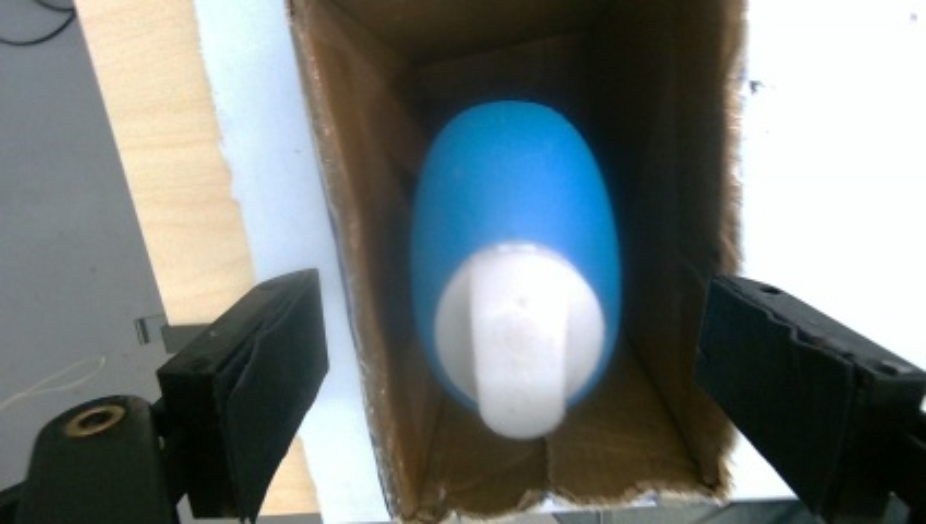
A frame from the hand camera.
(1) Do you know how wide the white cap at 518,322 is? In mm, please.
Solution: Approximately 32mm.
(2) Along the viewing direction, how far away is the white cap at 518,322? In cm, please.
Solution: The camera is 8.3cm from the white cap at 518,322.
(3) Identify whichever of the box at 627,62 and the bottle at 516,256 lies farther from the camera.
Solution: The box is the more distant one.
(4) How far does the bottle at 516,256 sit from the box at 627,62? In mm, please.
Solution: roughly 124mm
